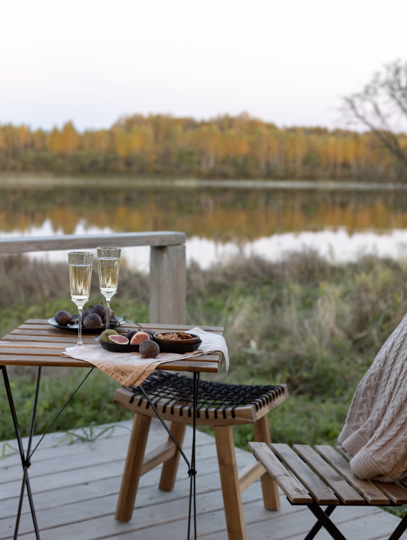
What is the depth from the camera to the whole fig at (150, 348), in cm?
144.8
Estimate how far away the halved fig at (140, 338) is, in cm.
154.1
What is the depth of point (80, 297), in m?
1.519
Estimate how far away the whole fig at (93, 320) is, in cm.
174.3
